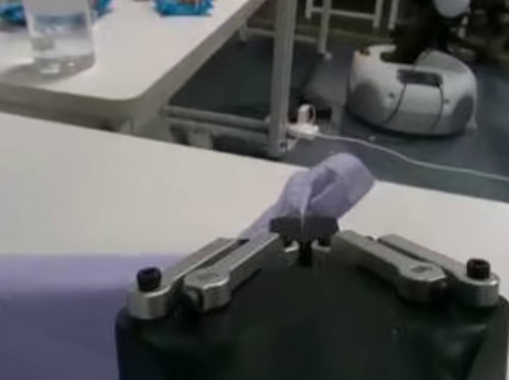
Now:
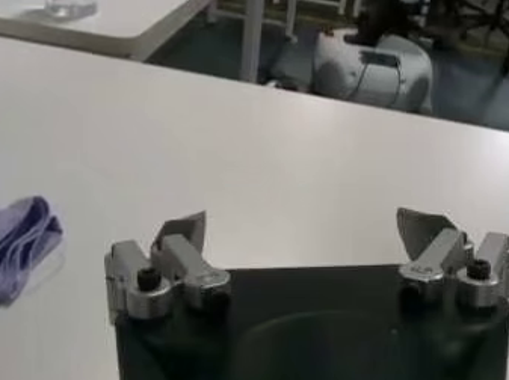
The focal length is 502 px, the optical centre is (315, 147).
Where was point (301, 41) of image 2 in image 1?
[335, 58]
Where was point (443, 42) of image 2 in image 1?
[485, 54]
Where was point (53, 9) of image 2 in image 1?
[43, 65]
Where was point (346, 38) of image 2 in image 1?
[383, 56]
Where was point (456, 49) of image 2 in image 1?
[499, 60]
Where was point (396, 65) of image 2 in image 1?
[438, 84]
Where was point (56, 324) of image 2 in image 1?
out of view
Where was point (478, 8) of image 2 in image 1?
out of view
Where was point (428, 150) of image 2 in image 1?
out of view
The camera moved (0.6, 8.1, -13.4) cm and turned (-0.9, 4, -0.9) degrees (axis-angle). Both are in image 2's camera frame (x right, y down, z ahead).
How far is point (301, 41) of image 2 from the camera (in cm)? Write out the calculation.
Same point in image 1: (335, 58)
Lens distortion: small
With the camera's turn undone = (335, 58) rotated by (0.9, -4, 0.9) degrees = (301, 50)
Parallax in y = 50 - 41 = 9 px, too small to triangulate
Depth by eye ≈ 305.7 cm
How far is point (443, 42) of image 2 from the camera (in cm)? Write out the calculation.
Same point in image 1: (485, 54)
Lens distortion: small
With the camera's turn undone = (485, 54) rotated by (0.9, -4, 0.9) degrees = (449, 50)
Parallax in y = 50 - 42 = 8 px, too small to triangulate
Depth by eye ≈ 339.6 cm
